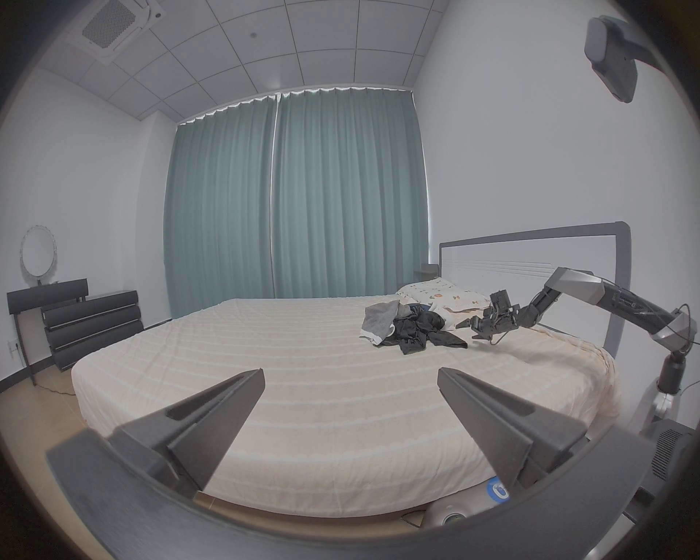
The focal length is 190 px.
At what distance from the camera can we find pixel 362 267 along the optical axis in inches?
78.60

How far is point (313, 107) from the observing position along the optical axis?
5.770ft

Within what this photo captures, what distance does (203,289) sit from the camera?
1.98 m

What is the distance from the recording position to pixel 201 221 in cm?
188.5

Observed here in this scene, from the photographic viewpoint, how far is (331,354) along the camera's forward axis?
649 mm

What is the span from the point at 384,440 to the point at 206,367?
1.926 ft

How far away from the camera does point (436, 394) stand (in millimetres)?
403

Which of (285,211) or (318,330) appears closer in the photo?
(318,330)

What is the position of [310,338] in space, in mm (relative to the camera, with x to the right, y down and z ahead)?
(-170, 253, 790)

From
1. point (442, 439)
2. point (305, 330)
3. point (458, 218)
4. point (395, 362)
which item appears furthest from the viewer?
point (458, 218)

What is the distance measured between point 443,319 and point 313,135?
224.1 centimetres

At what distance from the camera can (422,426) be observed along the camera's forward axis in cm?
31.2

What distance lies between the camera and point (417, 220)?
77.51 inches

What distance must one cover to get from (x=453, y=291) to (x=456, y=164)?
1035mm

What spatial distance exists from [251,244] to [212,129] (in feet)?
5.79

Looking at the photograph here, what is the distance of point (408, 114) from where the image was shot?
1.78 m

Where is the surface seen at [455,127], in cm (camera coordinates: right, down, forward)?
(86.8, -124.8, 116.0)

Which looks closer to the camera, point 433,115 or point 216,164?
point 433,115

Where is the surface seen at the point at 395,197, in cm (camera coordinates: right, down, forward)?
(49.7, -90.2, 193.0)

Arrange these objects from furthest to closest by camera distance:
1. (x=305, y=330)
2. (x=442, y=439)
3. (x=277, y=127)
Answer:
(x=277, y=127) > (x=305, y=330) > (x=442, y=439)

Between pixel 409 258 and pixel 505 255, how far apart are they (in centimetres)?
118.0

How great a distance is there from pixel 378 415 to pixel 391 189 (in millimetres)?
2054

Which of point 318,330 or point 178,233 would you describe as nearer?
point 318,330
